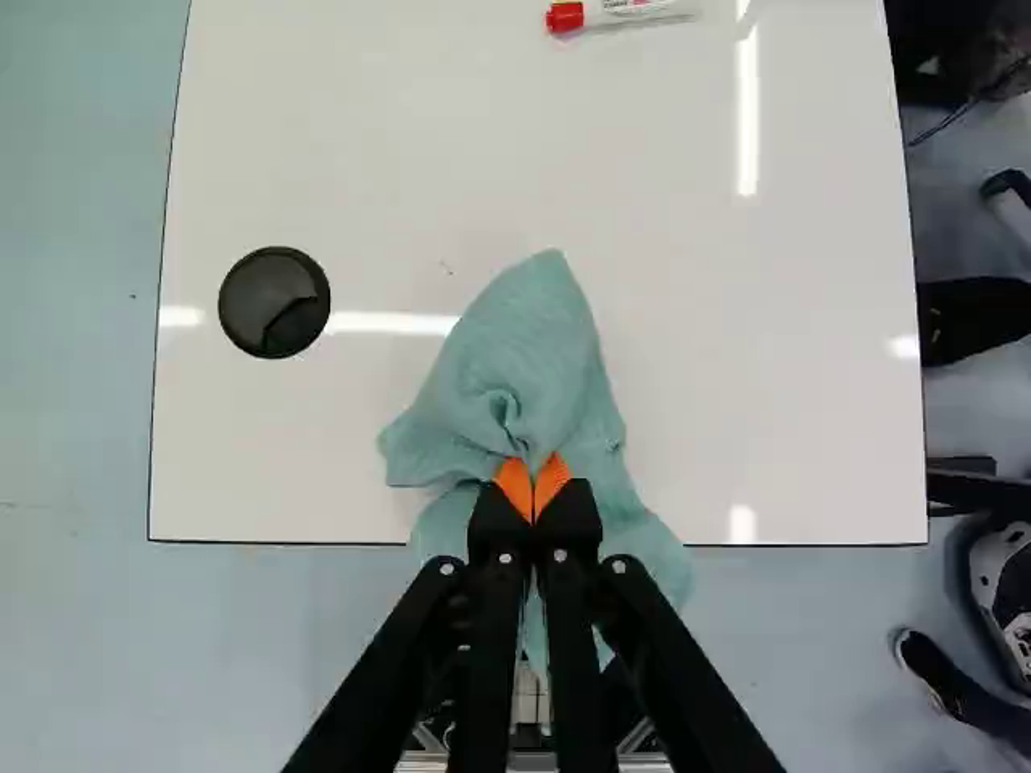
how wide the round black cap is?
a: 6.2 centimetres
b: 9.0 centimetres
b: 9.0 centimetres
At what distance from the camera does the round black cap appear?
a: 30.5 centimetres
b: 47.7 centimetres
a: 30.5 centimetres
